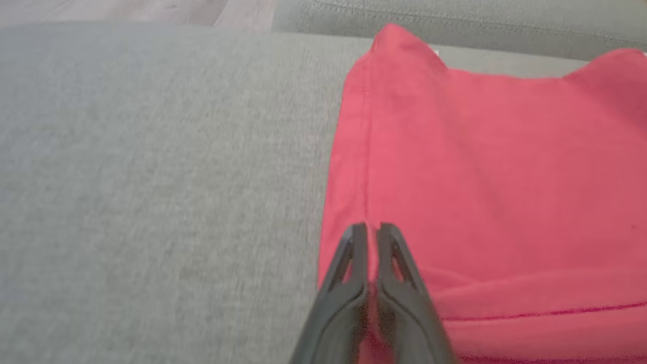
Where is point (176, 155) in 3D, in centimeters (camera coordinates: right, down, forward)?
(-6.3, -1.1, 16.9)

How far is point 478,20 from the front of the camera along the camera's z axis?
1.363ft

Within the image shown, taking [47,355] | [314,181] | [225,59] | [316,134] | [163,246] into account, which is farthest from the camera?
[225,59]

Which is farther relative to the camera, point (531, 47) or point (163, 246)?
point (531, 47)

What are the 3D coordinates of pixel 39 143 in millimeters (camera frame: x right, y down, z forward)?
(-125, -17, 177)

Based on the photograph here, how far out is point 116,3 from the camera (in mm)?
1186

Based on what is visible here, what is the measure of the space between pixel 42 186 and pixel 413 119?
0.518ft

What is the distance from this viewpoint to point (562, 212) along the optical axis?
0.466 ft

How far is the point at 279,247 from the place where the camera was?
133mm

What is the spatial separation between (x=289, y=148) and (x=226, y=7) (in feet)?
3.92

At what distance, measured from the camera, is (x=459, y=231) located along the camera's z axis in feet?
0.43

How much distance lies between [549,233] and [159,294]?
0.463 ft

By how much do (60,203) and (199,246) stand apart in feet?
0.20

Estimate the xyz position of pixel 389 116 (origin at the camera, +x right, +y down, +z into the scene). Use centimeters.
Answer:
(3.2, -3.2, 18.1)

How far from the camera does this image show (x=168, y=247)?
134mm

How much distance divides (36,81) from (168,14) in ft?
3.45

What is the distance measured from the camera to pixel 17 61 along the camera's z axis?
0.24 metres

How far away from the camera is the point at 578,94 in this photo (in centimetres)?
20.9

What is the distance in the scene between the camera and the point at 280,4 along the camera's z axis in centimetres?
49.0

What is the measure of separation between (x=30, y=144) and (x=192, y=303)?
0.12m

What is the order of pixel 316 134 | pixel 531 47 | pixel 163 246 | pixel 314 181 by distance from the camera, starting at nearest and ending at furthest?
1. pixel 163 246
2. pixel 314 181
3. pixel 316 134
4. pixel 531 47
